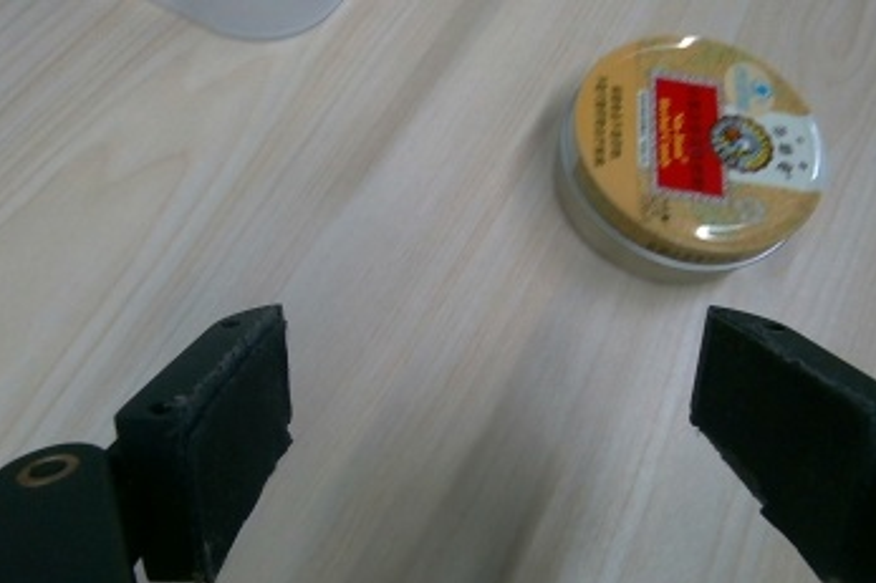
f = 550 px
The round gold candy tin near [690, 152] measures 7 cm across.
Relative to the camera, the round gold candy tin near [690, 152] sits at a depth of 15 cm.
